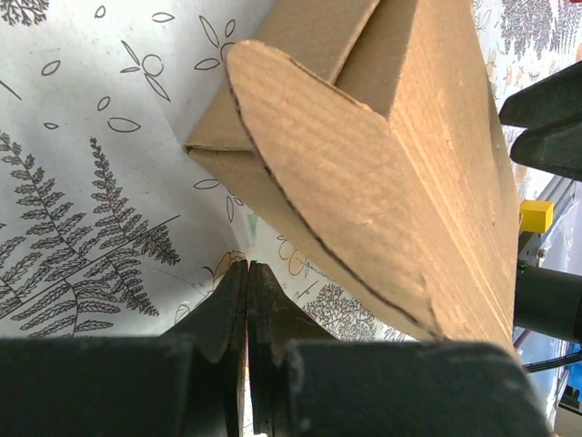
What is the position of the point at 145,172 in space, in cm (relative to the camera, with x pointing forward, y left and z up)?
(12.0, 4.6, 1.4)

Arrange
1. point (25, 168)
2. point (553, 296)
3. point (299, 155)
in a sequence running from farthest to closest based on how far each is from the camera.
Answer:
point (553, 296)
point (25, 168)
point (299, 155)

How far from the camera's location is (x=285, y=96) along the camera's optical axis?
68 mm

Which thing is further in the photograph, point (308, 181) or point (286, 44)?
point (286, 44)

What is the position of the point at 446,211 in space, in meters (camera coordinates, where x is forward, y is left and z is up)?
(0.112, -0.043, 0.002)

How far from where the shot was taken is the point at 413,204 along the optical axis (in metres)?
0.086

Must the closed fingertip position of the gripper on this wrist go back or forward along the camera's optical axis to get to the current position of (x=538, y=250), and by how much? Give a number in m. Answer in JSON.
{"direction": "forward", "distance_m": 0.321}

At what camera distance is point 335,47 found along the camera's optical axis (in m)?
0.104

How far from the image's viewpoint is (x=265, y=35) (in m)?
0.140

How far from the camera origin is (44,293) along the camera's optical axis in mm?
103

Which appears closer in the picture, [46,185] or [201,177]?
[46,185]

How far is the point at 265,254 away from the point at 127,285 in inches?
2.36

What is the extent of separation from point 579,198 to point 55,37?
0.736 metres

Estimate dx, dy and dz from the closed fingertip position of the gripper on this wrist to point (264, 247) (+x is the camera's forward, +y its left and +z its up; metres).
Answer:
(0.015, -0.003, 0.008)

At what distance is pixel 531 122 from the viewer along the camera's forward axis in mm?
198

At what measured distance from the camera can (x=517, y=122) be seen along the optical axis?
20.0 cm

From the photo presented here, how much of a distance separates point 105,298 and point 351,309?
0.140 m

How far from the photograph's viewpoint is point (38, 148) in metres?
0.097

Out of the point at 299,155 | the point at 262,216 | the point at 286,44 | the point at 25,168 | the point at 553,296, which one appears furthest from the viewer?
the point at 553,296

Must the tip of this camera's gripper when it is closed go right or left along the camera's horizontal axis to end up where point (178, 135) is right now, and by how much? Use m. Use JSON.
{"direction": "left", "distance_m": 0.022}

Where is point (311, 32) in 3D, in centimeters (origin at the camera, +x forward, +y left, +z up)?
(11.6, -0.6, 5.5)

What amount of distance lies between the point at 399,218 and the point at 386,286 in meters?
0.014

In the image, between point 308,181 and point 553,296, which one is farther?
point 553,296

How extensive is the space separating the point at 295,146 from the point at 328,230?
16mm

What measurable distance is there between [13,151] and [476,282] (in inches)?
5.51

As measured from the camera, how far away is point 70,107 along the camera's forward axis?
0.101 metres

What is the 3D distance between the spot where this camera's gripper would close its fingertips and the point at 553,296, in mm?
340
